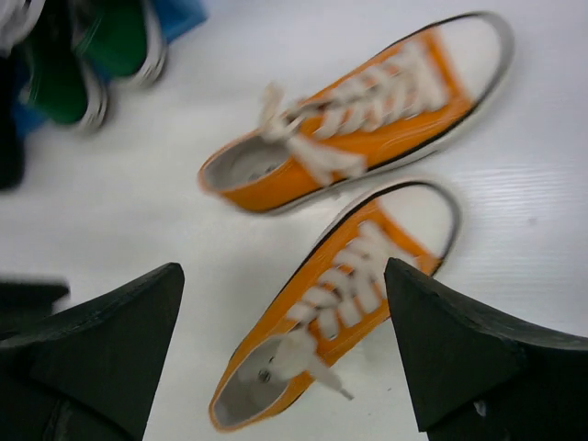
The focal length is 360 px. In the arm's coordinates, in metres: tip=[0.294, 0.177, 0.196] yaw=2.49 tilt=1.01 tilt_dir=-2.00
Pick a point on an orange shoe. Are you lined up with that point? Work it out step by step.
Orange shoe: at (332, 303)
Going straight down, the gripper lands at: (343, 264)
Offset right in the picture ~ -0.006 m
Offset up in the picture ~ -0.026 m
Picture right, in the arm's axes = (cos(yaw), sin(yaw)) = (cos(2.49), sin(2.49)) = (-0.795, 0.606)
Picture up, in the arm's axes = (-sin(yaw), cos(yaw)) = (-0.606, -0.795)
Move = offset right * picture right + offset up * picture up = -0.006 * (-0.795, 0.606) + (-0.026) * (-0.606, -0.795) = (0.021, 0.017) m
New position = tip + move = (0.294, 0.177) + (0.021, 0.017) = (0.315, 0.194) m
Distance to move = sqrt(0.021**2 + 0.017**2) = 0.027 m
Lined up (within 0.02 m)? 0.027 >= 0.02, so no
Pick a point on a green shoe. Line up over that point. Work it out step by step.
Green shoe: at (117, 32)
Going straight down, the gripper lands at: (343, 264)
Offset right in the picture ~ -0.191 m
Offset up in the picture ~ 0.205 m
Picture right, in the arm's axes = (cos(yaw), sin(yaw)) = (cos(2.49), sin(2.49)) = (-0.795, 0.606)
Picture up, in the arm's axes = (-sin(yaw), cos(yaw)) = (-0.606, -0.795)
Move = offset right * picture right + offset up * picture up = -0.191 * (-0.795, 0.606) + 0.205 * (-0.606, -0.795) = (0.028, -0.279) m
New position = tip + move = (0.294, 0.177) + (0.028, -0.279) = (0.322, -0.102) m
Distance to move = sqrt(0.028**2 + (-0.279)**2) = 0.280 m
Lined up before the move (within 0.02 m)? 0.280 >= 0.02, so no
